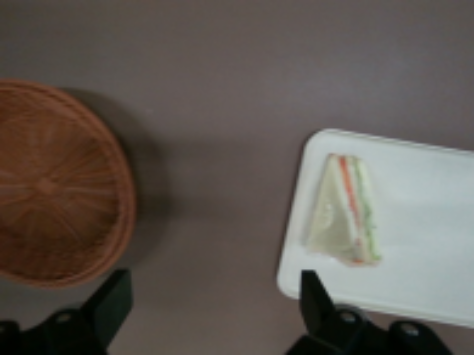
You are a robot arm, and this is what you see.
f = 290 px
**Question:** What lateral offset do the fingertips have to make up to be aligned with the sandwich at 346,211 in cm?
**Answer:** Around 14.6 cm right.

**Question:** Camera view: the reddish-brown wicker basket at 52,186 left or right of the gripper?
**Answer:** For the reddish-brown wicker basket at 52,186, it's left.

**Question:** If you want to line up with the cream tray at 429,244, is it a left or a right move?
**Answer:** Right!

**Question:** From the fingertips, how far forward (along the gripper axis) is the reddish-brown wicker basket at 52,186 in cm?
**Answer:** The reddish-brown wicker basket at 52,186: 26.5 cm.

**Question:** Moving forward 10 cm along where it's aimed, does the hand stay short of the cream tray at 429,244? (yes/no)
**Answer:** yes

